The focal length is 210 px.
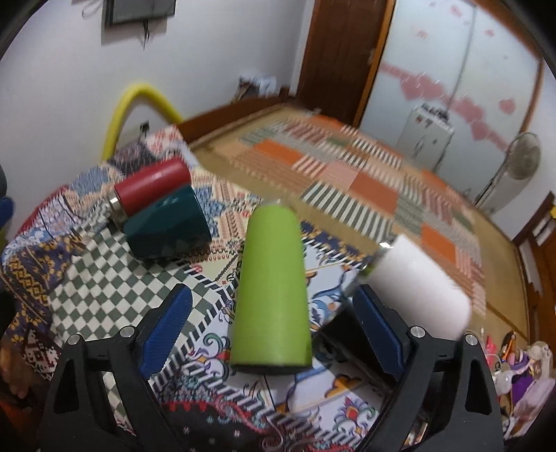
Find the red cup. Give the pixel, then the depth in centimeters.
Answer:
(149, 187), 23.8 centimeters

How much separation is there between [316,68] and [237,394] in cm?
284.0

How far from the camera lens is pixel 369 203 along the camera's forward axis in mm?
643

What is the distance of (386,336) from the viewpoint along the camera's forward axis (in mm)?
71

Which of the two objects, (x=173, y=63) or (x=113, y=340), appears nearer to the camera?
(x=113, y=340)

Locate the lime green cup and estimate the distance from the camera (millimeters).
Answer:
(271, 292), 159 millimeters

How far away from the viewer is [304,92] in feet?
7.529

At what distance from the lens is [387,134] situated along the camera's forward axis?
160.2 cm

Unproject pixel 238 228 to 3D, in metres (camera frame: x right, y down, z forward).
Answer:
(-0.042, -0.003, 0.275)

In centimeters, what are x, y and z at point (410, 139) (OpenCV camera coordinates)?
(102.0, -66.9, 124.0)

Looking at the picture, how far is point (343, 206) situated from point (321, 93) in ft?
7.513

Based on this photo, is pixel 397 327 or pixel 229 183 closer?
pixel 397 327

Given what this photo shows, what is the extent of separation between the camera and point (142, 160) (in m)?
0.515

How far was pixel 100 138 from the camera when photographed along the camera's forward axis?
78.6 cm

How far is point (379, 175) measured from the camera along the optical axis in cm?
77.8

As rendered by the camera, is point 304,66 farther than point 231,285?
Yes

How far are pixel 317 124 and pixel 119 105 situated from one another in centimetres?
107.3

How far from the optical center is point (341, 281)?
9.48 inches

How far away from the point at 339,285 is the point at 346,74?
258.0 cm
